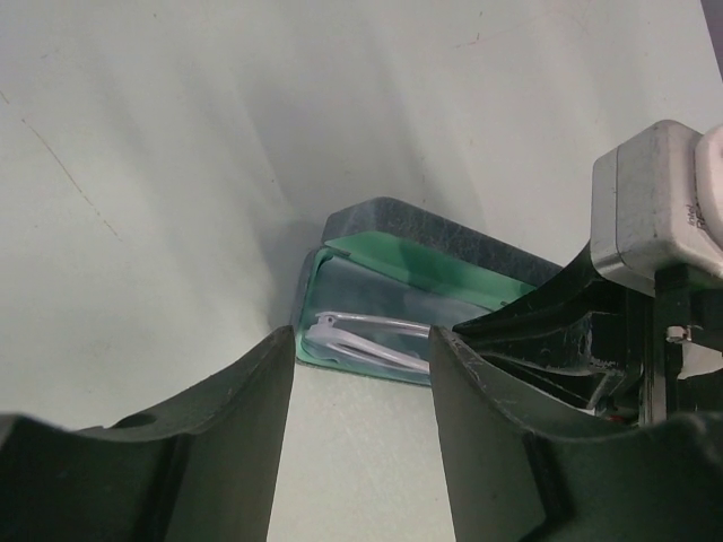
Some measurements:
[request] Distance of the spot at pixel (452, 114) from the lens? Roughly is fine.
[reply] 31cm
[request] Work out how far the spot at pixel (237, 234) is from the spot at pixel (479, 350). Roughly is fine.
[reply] 14cm
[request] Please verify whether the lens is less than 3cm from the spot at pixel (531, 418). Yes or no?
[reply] No
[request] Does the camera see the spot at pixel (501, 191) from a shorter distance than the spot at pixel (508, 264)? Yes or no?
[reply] No
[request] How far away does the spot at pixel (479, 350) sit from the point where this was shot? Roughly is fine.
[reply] 23cm
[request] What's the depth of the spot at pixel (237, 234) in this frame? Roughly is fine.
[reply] 24cm
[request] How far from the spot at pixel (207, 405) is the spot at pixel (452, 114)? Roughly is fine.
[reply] 29cm
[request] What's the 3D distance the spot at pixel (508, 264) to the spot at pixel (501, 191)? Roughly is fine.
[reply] 13cm
